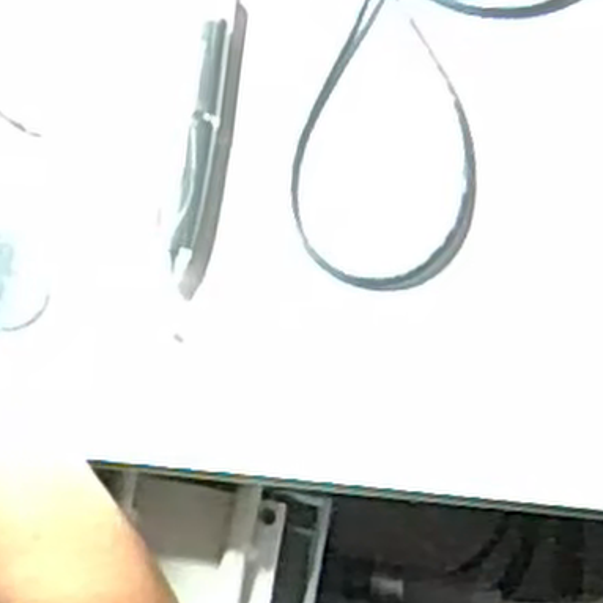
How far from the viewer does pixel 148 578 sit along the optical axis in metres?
0.482

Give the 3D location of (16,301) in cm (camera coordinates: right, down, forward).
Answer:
(-13.0, 0.0, 53.4)

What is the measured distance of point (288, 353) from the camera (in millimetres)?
539

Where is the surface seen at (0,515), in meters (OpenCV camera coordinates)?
(-0.116, 0.082, 0.454)

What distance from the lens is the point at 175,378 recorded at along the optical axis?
0.531 m

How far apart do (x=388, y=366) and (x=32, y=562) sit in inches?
7.14

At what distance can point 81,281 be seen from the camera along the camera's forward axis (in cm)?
53.8

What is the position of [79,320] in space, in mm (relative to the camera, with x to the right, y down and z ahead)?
(-101, 9, 534)

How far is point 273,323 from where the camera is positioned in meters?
0.541

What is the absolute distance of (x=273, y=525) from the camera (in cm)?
57.8

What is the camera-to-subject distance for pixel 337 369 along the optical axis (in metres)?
0.539

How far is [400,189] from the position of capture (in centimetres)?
55.6

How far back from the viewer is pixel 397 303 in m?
0.546
